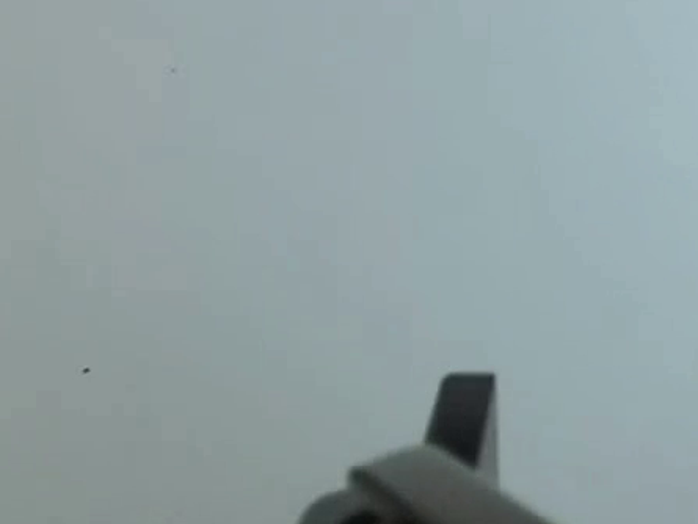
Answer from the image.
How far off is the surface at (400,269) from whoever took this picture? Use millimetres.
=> 395
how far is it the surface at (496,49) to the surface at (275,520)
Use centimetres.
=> 18.5
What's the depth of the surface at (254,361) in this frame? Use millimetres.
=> 408
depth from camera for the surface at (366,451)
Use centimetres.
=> 41.7
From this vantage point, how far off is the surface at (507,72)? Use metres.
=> 0.373
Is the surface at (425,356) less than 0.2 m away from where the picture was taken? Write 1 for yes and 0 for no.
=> 0
